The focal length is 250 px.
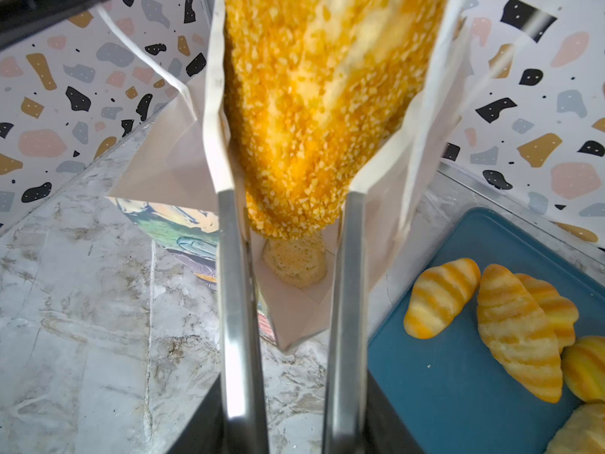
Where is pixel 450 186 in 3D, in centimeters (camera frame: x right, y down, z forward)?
(24.8, -6.4, 43.8)

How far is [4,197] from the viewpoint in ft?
1.376

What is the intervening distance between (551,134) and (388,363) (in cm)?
36.4

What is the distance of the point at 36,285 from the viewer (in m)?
0.359

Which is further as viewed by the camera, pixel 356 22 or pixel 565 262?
pixel 565 262

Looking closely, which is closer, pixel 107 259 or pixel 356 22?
pixel 356 22

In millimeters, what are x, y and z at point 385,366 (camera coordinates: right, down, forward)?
(103, 163, 324)

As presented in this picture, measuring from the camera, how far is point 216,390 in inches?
2.93

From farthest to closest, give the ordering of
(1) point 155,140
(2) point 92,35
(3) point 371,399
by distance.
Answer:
1. (2) point 92,35
2. (1) point 155,140
3. (3) point 371,399

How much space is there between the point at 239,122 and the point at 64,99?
0.535m

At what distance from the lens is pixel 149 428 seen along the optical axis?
297 millimetres

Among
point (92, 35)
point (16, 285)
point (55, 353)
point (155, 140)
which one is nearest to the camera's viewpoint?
point (155, 140)

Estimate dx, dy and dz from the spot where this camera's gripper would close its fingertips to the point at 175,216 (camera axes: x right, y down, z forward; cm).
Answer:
(-5.7, -5.4, 2.5)

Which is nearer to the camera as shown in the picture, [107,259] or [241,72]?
[241,72]

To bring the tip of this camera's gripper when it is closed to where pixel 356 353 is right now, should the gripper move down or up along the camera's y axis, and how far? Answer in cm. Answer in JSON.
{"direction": "up", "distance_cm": 1.9}

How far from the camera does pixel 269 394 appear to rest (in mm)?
313

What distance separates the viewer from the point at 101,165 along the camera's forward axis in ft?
1.457

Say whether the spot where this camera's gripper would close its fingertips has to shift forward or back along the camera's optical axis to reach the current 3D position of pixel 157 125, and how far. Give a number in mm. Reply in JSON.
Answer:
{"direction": "forward", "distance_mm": 44}

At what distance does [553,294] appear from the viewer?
0.319 meters

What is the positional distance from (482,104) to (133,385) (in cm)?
59.6

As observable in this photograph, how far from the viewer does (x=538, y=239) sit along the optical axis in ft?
1.323

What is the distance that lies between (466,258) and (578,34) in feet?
0.840

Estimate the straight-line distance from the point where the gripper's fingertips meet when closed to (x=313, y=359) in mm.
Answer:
260

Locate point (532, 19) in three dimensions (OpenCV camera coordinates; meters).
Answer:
(0.257, -0.217, 0.292)

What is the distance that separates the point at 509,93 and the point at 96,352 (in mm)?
639

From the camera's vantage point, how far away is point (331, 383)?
0.210 ft

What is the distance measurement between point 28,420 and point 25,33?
16.11 inches
